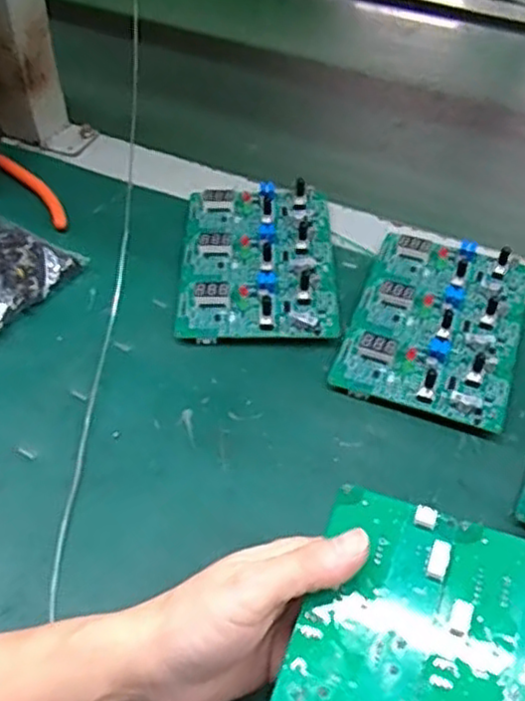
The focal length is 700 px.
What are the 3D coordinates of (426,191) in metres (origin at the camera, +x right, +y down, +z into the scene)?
(0.140, -0.136, 0.592)

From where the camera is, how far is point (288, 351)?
1.485 ft

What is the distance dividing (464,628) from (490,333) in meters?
0.228

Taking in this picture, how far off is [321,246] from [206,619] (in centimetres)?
30.2

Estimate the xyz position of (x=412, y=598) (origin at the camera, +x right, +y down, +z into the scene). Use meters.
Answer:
(0.059, 0.097, 0.277)

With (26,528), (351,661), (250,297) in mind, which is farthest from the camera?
(250,297)

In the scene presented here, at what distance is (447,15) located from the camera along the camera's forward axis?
791 mm

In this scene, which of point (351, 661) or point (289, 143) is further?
point (289, 143)

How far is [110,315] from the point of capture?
0.460m

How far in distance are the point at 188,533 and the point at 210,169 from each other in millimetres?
318

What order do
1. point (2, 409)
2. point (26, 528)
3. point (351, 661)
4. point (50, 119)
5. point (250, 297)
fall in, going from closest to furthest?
point (351, 661)
point (26, 528)
point (2, 409)
point (250, 297)
point (50, 119)

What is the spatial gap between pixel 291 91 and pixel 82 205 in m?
0.250

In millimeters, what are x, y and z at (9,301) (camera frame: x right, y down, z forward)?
(-164, -32, 460)

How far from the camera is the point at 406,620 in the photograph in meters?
0.273

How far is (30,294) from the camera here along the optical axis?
46.9cm

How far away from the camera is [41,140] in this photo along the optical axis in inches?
23.37

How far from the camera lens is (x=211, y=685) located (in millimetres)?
284

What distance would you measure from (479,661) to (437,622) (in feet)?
0.064

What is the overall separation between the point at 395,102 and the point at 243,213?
0.245m

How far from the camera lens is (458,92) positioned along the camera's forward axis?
0.686 meters

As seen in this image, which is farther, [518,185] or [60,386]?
[518,185]

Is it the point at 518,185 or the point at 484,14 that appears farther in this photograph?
the point at 484,14

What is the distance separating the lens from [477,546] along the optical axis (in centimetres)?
28.4
